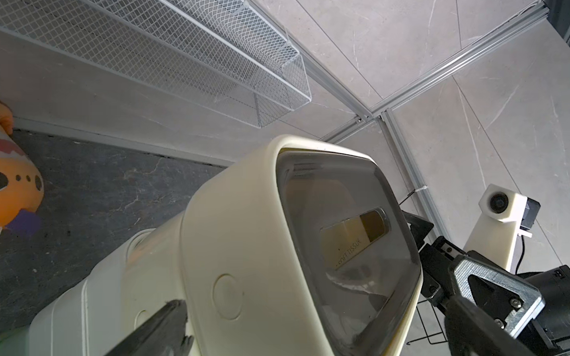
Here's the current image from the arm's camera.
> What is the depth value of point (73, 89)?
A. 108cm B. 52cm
B
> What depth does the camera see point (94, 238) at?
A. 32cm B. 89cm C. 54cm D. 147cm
C
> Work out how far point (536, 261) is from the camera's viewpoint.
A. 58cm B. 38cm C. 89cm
A
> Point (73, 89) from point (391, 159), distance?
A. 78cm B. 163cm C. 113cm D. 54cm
A
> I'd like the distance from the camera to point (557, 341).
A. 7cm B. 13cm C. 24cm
C
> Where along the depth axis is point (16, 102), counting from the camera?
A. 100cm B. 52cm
B
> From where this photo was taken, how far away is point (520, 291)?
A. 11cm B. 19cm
B
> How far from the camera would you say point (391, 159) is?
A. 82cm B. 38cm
A
